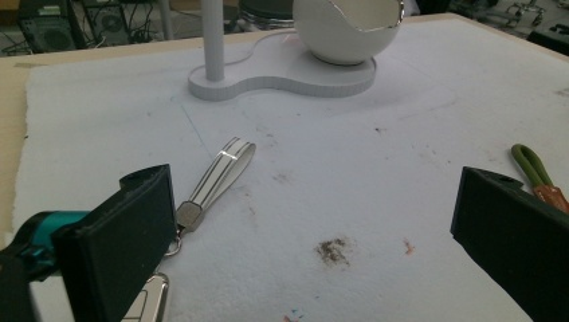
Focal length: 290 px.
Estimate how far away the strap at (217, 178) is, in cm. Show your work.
True span ≈ 8.6 cm
Endpoints: (179, 231), (246, 140)
Span in pixels = sqrt((246 - 179)^2 + (231 - 140)^2) = 113 px
Depth = focal length * true span / span in pixels = 290 * 8.6 / 113 = 22.1 cm
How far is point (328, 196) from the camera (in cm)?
23.1
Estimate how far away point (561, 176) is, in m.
0.28
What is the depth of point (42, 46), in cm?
117.2
